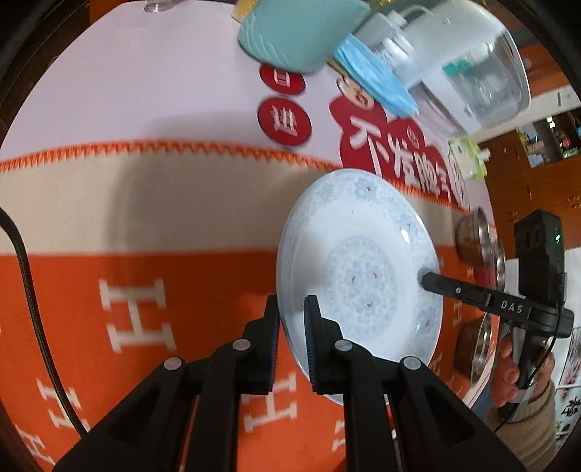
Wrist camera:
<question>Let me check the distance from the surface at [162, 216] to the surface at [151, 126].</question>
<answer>73 millimeters.</answer>
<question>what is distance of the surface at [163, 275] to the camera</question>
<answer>120 millimeters.</answer>
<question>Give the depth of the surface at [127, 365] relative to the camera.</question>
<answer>98 millimeters.</answer>
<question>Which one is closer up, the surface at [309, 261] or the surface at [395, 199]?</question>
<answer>The surface at [309, 261].</answer>
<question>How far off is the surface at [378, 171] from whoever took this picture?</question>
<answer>228 millimeters.</answer>
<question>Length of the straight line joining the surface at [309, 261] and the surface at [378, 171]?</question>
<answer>157 millimeters.</answer>
